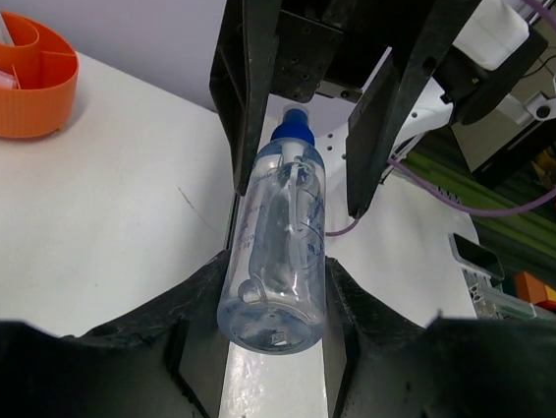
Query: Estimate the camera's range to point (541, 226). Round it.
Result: roughly 349 cm
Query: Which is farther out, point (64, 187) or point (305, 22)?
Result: point (64, 187)
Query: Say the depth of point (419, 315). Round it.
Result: roughly 66 cm
